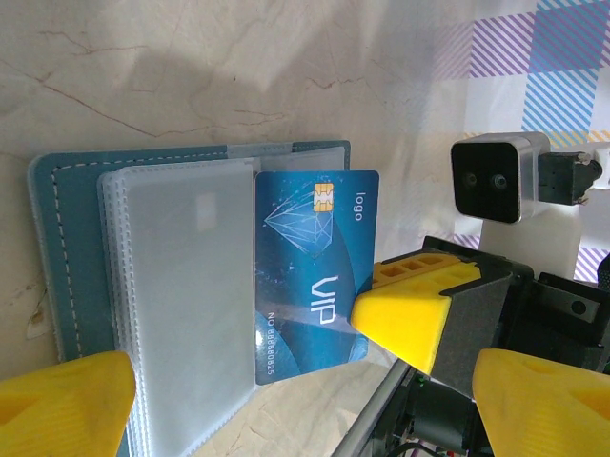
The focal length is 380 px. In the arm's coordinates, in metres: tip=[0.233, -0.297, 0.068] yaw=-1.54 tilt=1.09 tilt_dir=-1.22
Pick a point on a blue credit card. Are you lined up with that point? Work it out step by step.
Blue credit card: pixel (309, 271)
Going straight down, the gripper lands at: (187, 337)
Offset right in the image ~ 0.049 m
Offset up in the image ~ 0.009 m
Image right, in the arm's axes = (cos(yaw), sin(yaw)) = (cos(-1.54), sin(-1.54)) = (0.031, -1.000)
Image up, in the arm's axes = (-sin(yaw), cos(yaw)) = (1.000, 0.031)
Move = offset right * image right + offset up * image up = 0.049 * (0.031, -1.000) + 0.009 * (1.000, 0.031) = (0.011, -0.049) m
Target = tip + move = (0.233, -0.297) + (0.011, -0.049) = (0.244, -0.346) m
Distance to move = sqrt(0.011**2 + (-0.049)**2) = 0.050 m
Lined up (within 0.02 m)? 0.050 >= 0.02, so no
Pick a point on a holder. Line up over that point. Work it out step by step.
Holder: pixel (57, 257)
Going straight down, the gripper lands at: (187, 337)
Offset right in the image ~ -0.030 m
Offset up in the image ~ 0.030 m
Image right, in the arm's axes = (cos(yaw), sin(yaw)) = (cos(-1.54), sin(-1.54)) = (0.031, -1.000)
Image up, in the arm's axes = (-sin(yaw), cos(yaw)) = (1.000, 0.031)
Move = offset right * image right + offset up * image up = -0.030 * (0.031, -1.000) + 0.030 * (1.000, 0.031) = (0.029, 0.031) m
Target = tip + move = (0.233, -0.297) + (0.029, 0.031) = (0.262, -0.266) m
Distance to move = sqrt(0.029**2 + 0.031**2) = 0.042 m
Already lined up (within 0.02 m)? 0.042 >= 0.02, so no
